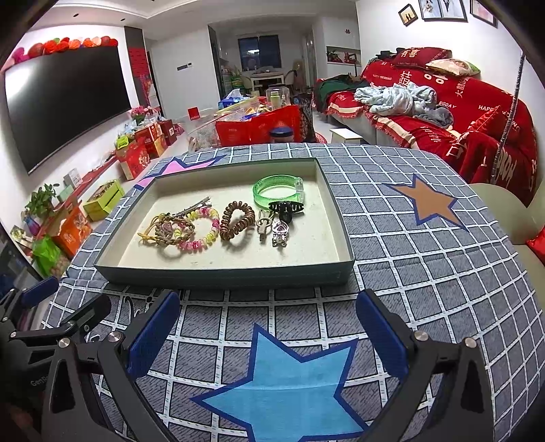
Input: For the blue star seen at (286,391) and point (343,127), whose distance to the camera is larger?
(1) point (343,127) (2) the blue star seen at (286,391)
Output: 1
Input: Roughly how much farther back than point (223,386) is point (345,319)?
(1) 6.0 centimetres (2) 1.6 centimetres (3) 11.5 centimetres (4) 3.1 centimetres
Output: 4
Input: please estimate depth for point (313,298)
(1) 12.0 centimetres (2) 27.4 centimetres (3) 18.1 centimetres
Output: 3
